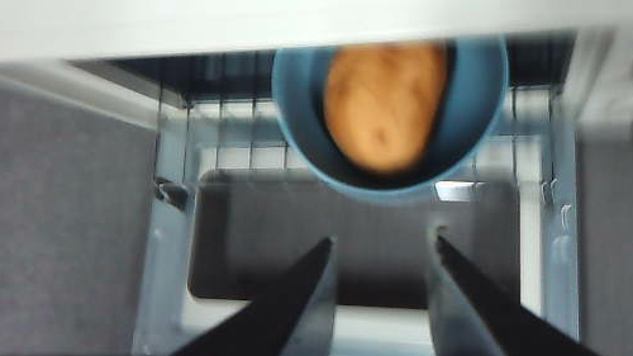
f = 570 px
**Question:** For someone standing behind the camera and looking the same way, is the bowl at [482, 91] to their right or left?
**Answer:** right

**Question:** Where should a robot be, left or right of the bowl at [482, 91], to push it away from the side edge of the picture it's nearest?
**Answer:** right

